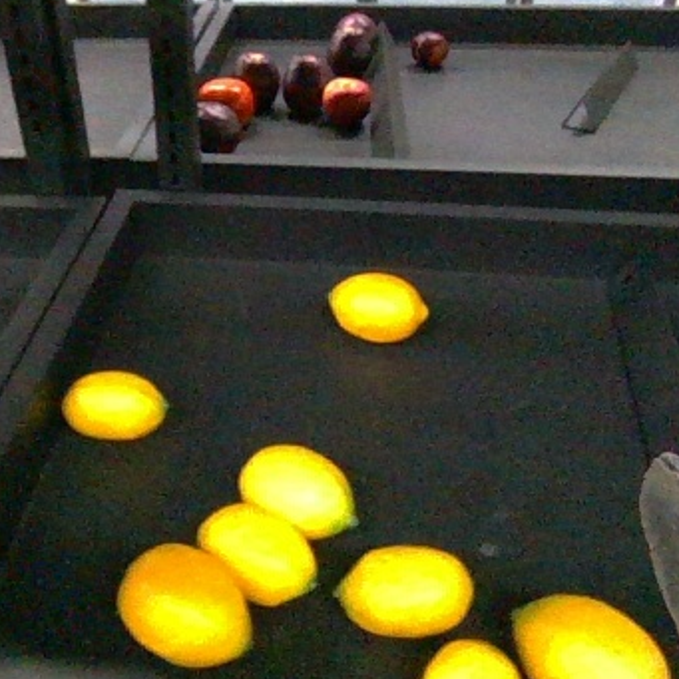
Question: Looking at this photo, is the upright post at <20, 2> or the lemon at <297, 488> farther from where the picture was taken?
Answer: the upright post

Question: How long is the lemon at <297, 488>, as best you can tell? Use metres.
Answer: 0.089 metres

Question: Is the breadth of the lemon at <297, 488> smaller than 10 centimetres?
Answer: yes

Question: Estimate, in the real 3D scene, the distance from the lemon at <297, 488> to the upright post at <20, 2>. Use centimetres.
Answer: 56.2 centimetres

